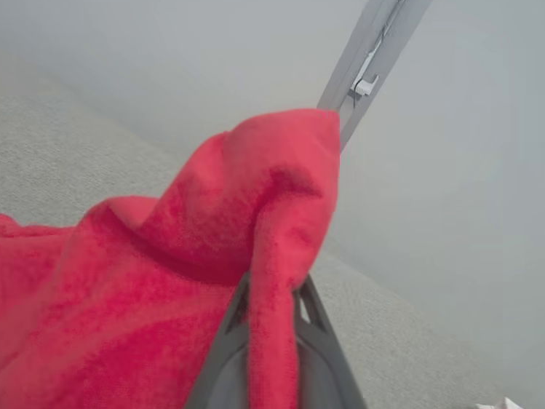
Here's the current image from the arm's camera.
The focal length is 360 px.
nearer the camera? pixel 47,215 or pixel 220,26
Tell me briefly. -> Pixel 47,215 sits closer.
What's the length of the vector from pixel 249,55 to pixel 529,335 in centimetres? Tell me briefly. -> ~66.8 centimetres
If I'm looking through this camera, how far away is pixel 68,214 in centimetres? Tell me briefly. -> Roughly 28.1 centimetres from the viewpoint.
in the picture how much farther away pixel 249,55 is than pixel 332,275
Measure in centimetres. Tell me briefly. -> Just about 22.2 centimetres.
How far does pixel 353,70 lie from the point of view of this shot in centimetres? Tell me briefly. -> Close to 56.9 centimetres.
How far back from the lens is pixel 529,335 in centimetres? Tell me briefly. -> Roughly 59.6 centimetres from the viewpoint.
